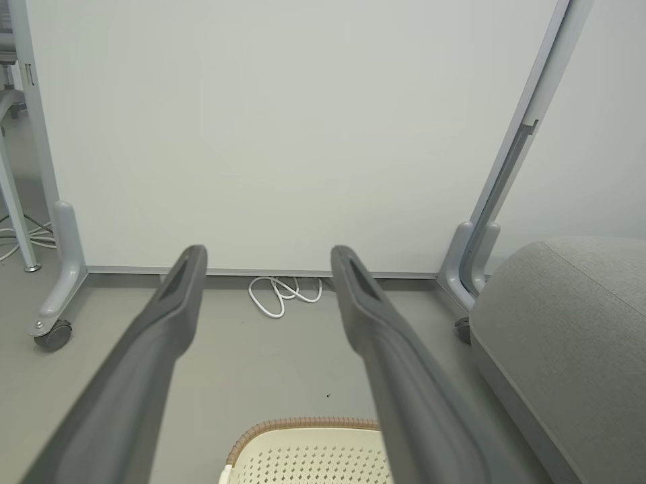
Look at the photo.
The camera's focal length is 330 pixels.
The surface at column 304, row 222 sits 772 millimetres from the camera.
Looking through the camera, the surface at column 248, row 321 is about 764 millimetres away.
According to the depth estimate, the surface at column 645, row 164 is 879 millimetres from the camera.
